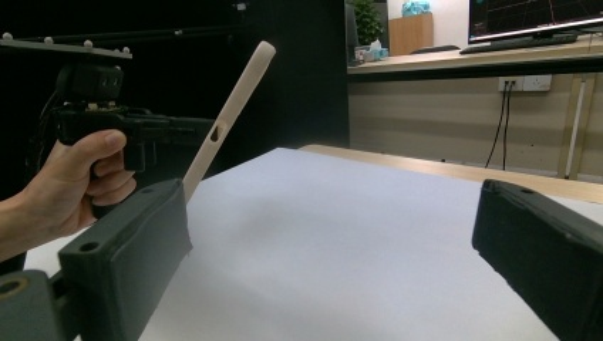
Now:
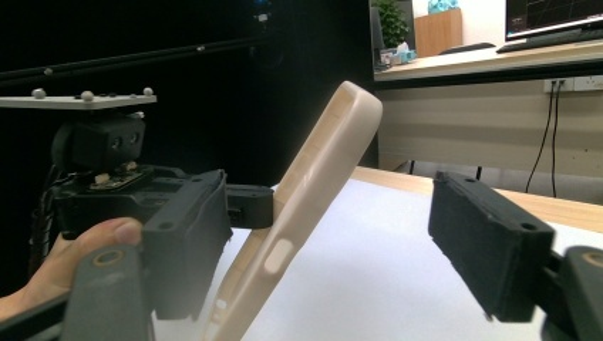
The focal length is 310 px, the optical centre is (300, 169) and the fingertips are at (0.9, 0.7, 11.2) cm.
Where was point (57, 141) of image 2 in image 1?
[61, 75]
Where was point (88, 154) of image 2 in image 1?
[85, 85]
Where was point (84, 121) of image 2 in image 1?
[83, 62]
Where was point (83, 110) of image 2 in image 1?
[84, 52]
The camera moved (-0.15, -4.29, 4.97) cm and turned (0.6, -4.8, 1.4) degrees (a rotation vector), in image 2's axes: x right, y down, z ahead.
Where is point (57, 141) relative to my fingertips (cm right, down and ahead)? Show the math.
In image 1: (61, 75)
Lens distortion: small
With the camera's turn undone = (61, 75) rotated by (-0.6, 4.8, -1.4) degrees = (99, 89)
Parallax in y = 89 − 141 = -52 px
Pixels from centre = 89 − 169 = -80 px
Depth = (focal length × move down − pixels from centre × move ahead) / parallax = (310 × (-4.29) − (-80) × 4.97) / (-52) = (-1329.9 − (-397.6)) / (-52) = -932.3 / (-52) = 17.9 cm
Right of the camera ≈ -14.2 cm
Down from the camera ≈ -1.6 cm
From the fingertips = (right, down, depth) − fingertips = (-14.2, -1.6, 17.9) − (0.9, 0.7, 11.2) = (-15.1, -2.3, 6.7) cm
Between the fingers? no
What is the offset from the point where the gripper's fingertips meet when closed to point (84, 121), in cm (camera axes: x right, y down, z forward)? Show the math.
In image 1: (83, 62)
Lens distortion: small
With the camera's turn undone = (83, 62) rotated by (-0.6, 4.8, -1.4) degrees = (118, 76)
Parallax in y = 76 − 121 = -45 px
Pixels from centre = 76 − 169 = -93 px
Depth = (focal length × move down − pixels from centre × move ahead) / parallax = (310 × (-4.29) − (-93) × 4.97) / (-45) = (-1329.9 − (-462.21)) / (-45) = -867.69 / (-45) = 19.3 cm
Right of the camera ≈ -13.6 cm
Down from the camera ≈ -3.0 cm
From the fingertips = (right, down, depth) − fingertips = (-13.6, -3.0, 19.3) − (0.9, 0.7, 11.2) = (-14.5, -3.7, 8.1) cm
Between the fingers? no
